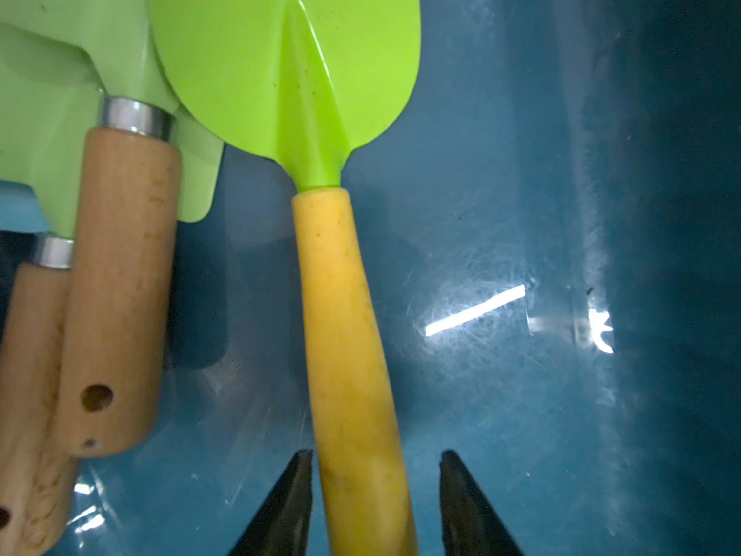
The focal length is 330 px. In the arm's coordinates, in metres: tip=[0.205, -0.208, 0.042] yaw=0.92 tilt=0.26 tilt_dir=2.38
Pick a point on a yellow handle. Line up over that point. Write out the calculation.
Yellow handle: pixel (364, 485)
Spot straight below the gripper: (382, 439)
Offset right in the image ~ -0.004 m
Offset up in the image ~ 0.007 m (as if seen from straight overhead; perspective puts the point's pixel below the landing spot)
Image right, in the arm's axes = (cos(yaw), sin(yaw)) = (cos(0.92), sin(0.92)) = (0.606, 0.796)
Image up, in the arm's axes = (-sin(yaw), cos(yaw)) = (-0.796, 0.606)
Move = offset right * image right + offset up * image up = -0.004 * (0.606, 0.796) + 0.007 * (-0.796, 0.606) = (-0.008, 0.001) m
Goal = tip + move = (0.205, -0.208) + (-0.008, 0.001) = (0.197, -0.207) m
Length of the move = sqrt((-0.008)**2 + 0.001**2) = 0.008 m
Lined up to begin with (within 0.02 m)? 0.008 < 0.02, so yes
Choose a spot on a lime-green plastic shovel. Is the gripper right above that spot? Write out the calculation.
Lime-green plastic shovel: pixel (290, 50)
Spot straight below the gripper: (382, 439)
Offset right in the image ~ -0.023 m
Offset up in the image ~ 0.102 m
Image right, in the arm's axes = (cos(yaw), sin(yaw)) = (cos(0.92), sin(0.92)) = (0.606, 0.796)
Image up, in the arm's axes = (-sin(yaw), cos(yaw)) = (-0.796, 0.606)
Move = offset right * image right + offset up * image up = -0.023 * (0.606, 0.796) + 0.102 * (-0.796, 0.606) = (-0.095, 0.044) m
Goal = tip + move = (0.205, -0.208) + (-0.095, 0.044) = (0.110, -0.164) m
Length of the move = sqrt((-0.095)**2 + 0.044**2) = 0.105 m
Lined up (within 0.02 m)? 0.105 >= 0.02, so no
